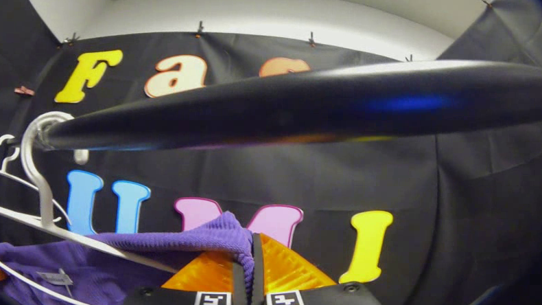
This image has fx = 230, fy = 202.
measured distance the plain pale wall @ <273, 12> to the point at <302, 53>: 30.3 inches
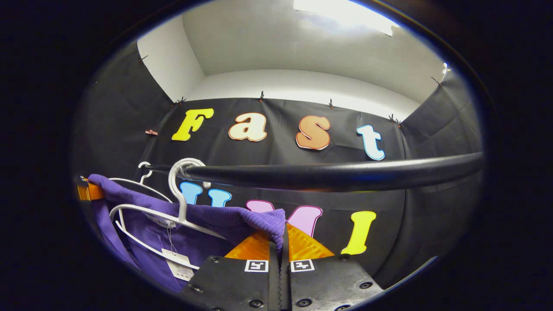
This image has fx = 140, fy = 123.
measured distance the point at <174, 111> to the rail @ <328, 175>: 49.2 inches
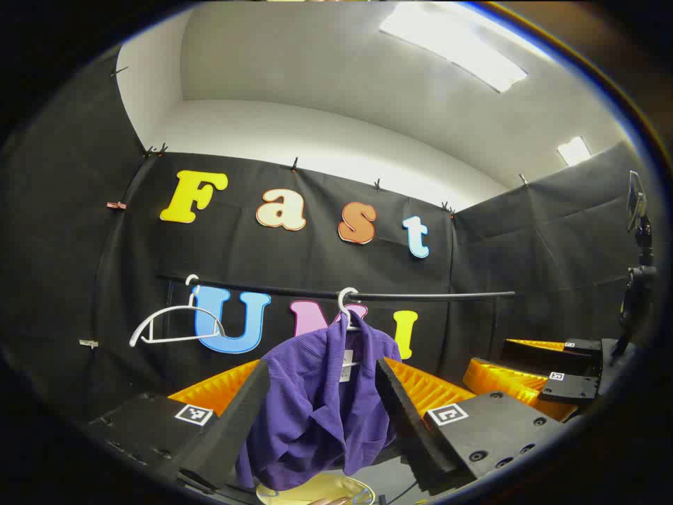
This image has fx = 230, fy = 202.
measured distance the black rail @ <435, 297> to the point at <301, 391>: 13.8 inches
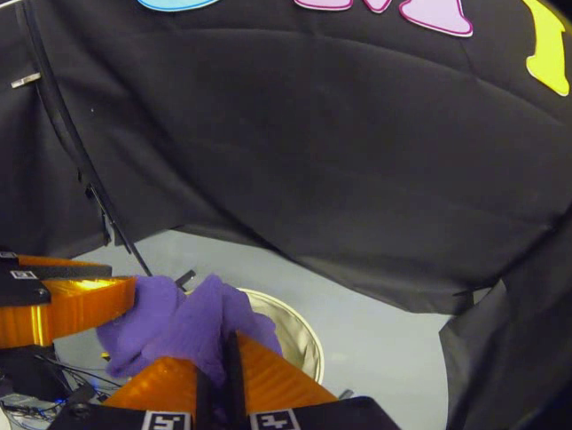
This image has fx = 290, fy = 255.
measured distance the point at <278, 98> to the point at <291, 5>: 8.1 inches
